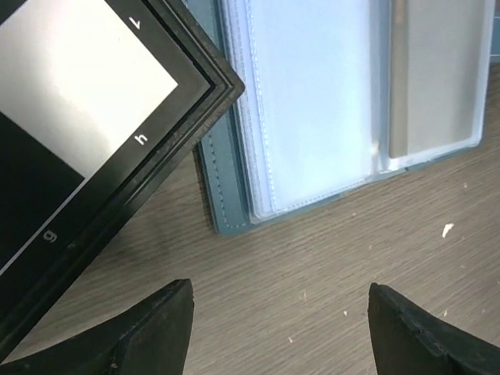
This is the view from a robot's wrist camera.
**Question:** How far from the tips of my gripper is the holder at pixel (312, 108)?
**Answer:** It's 67 millimeters.

